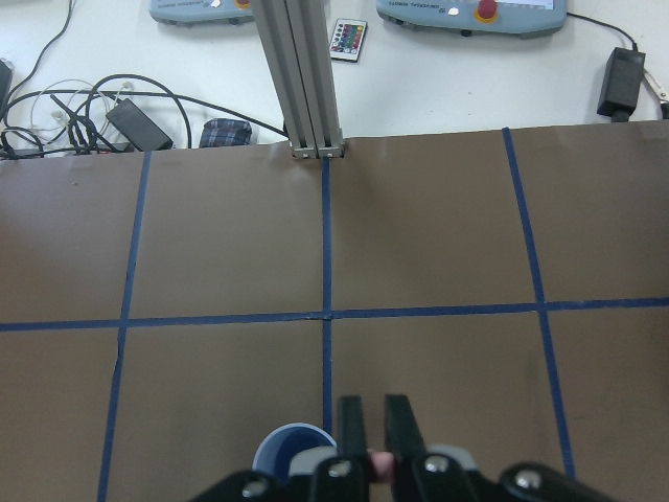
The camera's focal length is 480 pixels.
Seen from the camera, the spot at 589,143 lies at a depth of 0.616 meters.
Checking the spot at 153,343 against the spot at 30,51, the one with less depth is the spot at 153,343.
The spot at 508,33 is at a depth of 0.744 meters.
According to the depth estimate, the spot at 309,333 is 0.555 meters from the camera.
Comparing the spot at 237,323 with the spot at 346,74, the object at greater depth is the spot at 346,74.
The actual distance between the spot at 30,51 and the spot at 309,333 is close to 0.717 meters.
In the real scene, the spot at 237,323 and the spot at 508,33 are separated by 0.592 meters, point to point.
